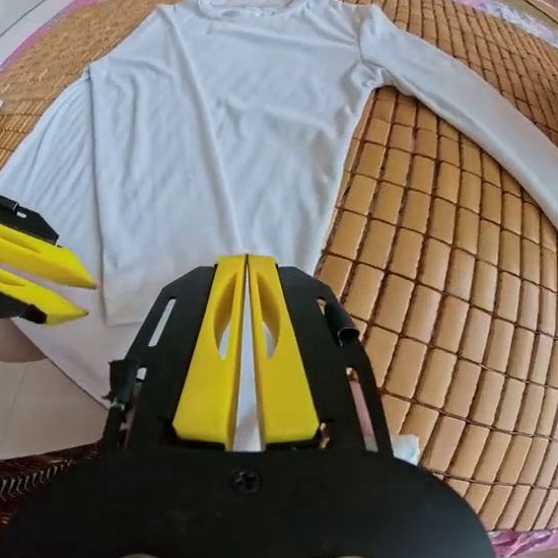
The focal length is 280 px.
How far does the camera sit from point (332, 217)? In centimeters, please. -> Approximately 20.4 cm
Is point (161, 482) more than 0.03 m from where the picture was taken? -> Yes
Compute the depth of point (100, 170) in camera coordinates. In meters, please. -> Approximately 0.234 m
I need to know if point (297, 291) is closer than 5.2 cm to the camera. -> No
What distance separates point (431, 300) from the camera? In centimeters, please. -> Approximately 17.8 cm
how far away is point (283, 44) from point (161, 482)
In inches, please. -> Approximately 16.3 in
